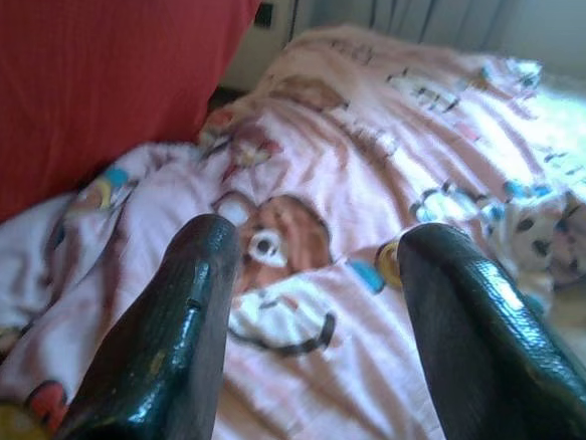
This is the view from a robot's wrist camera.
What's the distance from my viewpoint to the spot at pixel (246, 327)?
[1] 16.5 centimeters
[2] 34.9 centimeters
[2]
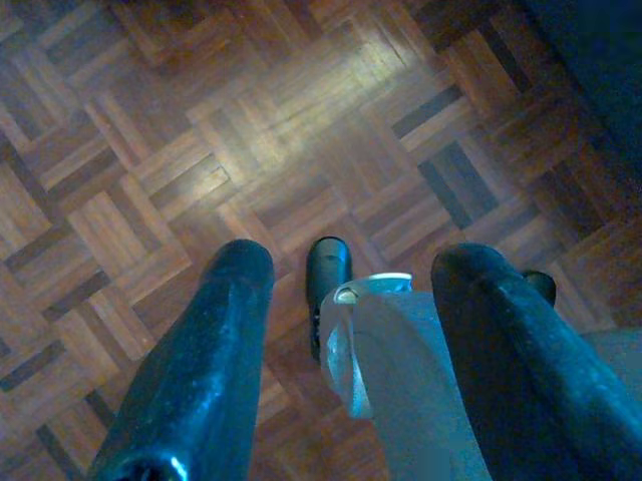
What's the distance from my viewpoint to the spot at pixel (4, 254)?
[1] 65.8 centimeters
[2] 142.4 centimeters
[1]
